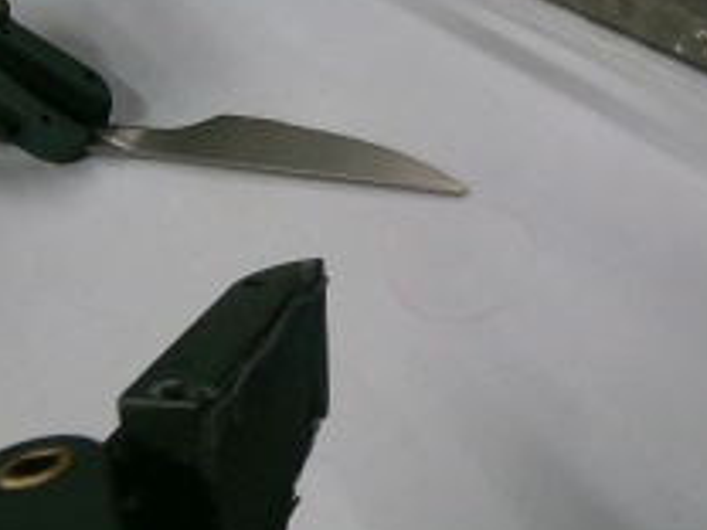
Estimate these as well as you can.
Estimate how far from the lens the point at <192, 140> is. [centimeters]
26.4

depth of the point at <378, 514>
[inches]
6.5

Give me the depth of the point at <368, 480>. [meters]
0.170

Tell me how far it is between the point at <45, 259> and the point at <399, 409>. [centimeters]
13.4

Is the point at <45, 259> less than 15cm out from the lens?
Nope

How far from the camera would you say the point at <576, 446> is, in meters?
0.156

